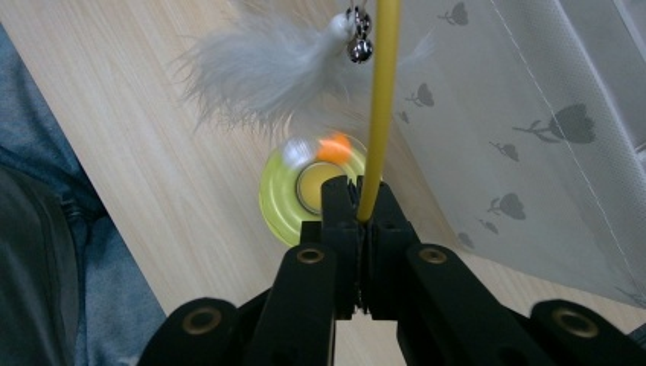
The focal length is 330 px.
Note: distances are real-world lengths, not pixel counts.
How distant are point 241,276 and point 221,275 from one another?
0.060 feet

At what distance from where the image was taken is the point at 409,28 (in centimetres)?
22.3

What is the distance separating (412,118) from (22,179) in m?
0.354

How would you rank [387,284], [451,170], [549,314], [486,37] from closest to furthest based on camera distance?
[549,314] < [387,284] < [486,37] < [451,170]

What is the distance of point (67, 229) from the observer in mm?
311

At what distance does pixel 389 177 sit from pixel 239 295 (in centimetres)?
18.1

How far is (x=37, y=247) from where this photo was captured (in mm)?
288

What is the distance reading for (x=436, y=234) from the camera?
0.329m

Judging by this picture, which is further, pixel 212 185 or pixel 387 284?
pixel 212 185

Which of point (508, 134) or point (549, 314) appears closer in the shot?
point (549, 314)

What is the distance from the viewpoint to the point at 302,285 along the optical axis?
64 mm

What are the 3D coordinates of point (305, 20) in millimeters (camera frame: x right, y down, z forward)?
(-17, -159, 323)

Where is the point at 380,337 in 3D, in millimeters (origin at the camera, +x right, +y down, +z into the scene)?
(56, 151, 321)

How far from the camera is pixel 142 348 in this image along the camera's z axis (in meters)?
0.324

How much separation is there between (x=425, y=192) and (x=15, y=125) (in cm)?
40.0

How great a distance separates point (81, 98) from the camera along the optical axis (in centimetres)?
30.2

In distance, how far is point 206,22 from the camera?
0.315m
